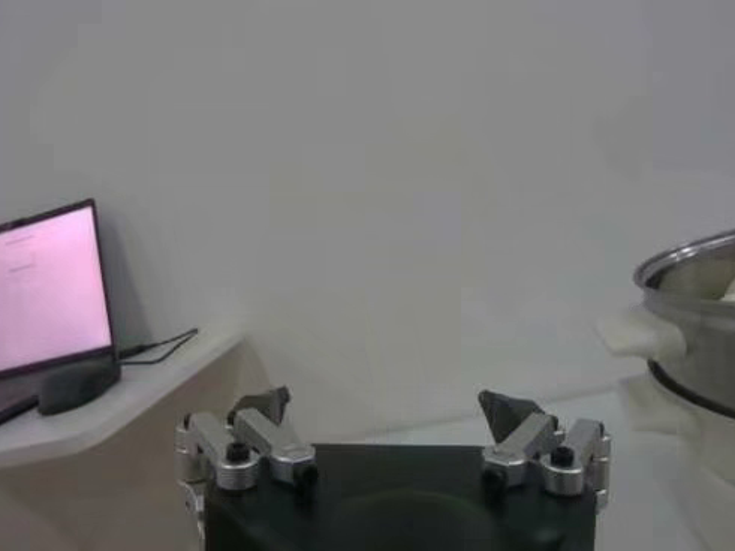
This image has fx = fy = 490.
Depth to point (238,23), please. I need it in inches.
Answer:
Around 27.2in
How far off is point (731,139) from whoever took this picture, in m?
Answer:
Around 0.609m
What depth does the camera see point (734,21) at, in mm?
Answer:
Around 590mm
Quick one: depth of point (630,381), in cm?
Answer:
Around 40.8cm
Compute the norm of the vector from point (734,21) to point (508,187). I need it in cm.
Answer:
Around 32.4cm
